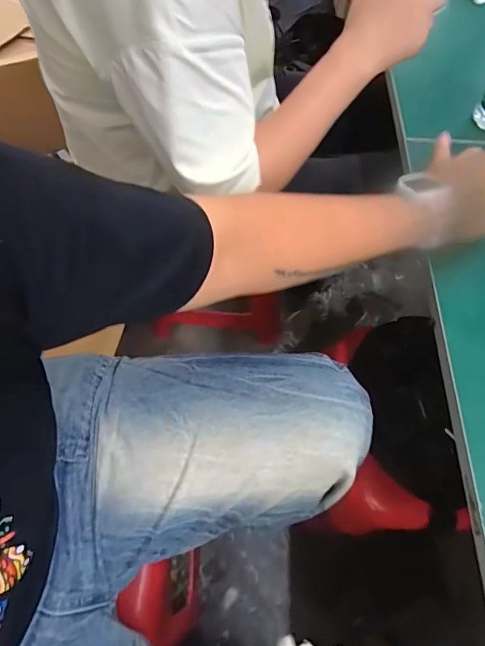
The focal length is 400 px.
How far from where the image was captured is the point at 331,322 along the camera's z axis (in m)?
1.17

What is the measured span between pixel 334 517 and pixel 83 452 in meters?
0.42

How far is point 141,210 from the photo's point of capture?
266mm

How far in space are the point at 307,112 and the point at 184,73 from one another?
0.17 meters

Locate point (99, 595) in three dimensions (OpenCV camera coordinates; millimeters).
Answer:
(-137, 262, 454)

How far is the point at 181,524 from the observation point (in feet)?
1.43

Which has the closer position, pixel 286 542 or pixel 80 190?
pixel 80 190

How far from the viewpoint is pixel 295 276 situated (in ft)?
1.23

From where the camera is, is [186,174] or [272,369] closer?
[186,174]

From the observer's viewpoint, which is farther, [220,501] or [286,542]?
[286,542]

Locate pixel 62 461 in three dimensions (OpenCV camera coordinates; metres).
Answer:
(-0.165, 0.124, 0.413)

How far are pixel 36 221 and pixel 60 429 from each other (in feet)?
0.93

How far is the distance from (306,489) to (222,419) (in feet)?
0.34

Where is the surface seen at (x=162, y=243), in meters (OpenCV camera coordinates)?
(-0.051, -0.053, 0.262)

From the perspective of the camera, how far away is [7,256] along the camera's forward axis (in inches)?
7.09

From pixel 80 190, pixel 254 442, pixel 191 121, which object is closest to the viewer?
pixel 80 190

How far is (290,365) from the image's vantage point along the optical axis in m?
0.43

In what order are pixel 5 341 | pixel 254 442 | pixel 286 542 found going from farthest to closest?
pixel 286 542, pixel 254 442, pixel 5 341

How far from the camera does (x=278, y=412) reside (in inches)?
15.83

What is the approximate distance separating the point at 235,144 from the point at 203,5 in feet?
0.39

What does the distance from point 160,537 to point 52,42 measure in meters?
0.50

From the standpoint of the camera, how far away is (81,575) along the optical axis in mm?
430

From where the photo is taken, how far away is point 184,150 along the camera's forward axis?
355 millimetres
